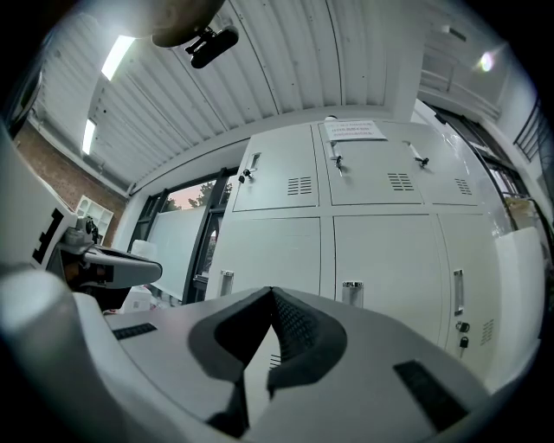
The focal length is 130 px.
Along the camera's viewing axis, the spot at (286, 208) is 13.4 inches out.
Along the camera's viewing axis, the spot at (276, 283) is 10.6 inches out.
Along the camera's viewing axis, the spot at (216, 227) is 58.5 inches out.
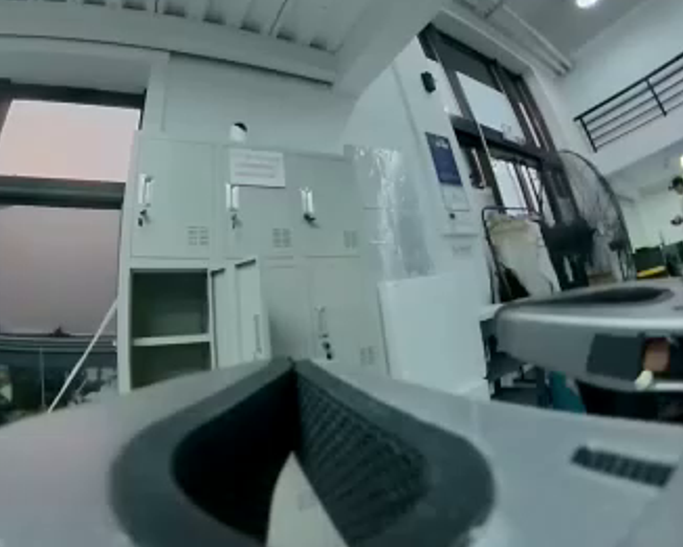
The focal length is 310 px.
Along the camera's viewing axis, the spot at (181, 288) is 48.4 inches out.
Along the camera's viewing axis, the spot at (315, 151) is 47.5 inches out.
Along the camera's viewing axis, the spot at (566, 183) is 181.1 inches out.
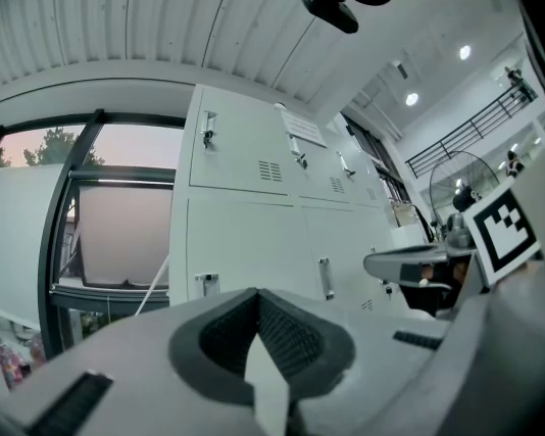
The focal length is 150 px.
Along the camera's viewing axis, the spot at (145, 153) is 37.3 inches out.
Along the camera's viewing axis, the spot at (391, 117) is 158.7 inches out.
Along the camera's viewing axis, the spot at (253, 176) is 14.9 inches out.
